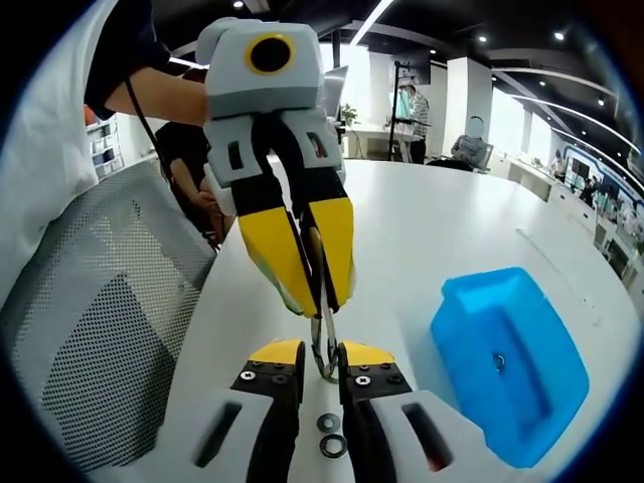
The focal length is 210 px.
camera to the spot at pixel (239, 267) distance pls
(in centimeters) 23.7 centimeters
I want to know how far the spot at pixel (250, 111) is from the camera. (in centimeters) 11.1 centimeters
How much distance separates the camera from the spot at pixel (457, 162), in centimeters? 178.6 centimeters
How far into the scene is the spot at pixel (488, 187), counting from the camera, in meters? 0.551 meters
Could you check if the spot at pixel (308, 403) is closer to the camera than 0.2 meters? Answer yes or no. yes
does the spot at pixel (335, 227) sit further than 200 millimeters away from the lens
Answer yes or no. no
